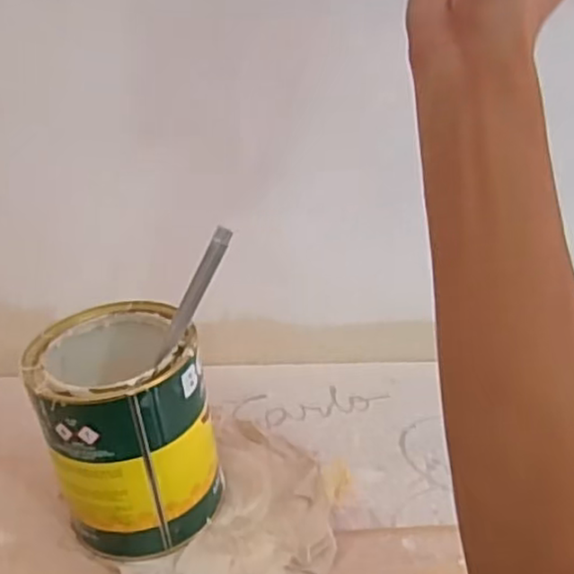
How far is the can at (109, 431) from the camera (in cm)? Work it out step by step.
Endpoints: (93, 307), (174, 550)
True size ≈ 16.7 cm
Apparent size = √((174 − 93)² + (550 − 307)²) = 256 px
Focal length ≈ 670 px
Depth = focal length × true size ÷ apparent size = 670 × 16.7 ÷ 256 = 43.7 cm
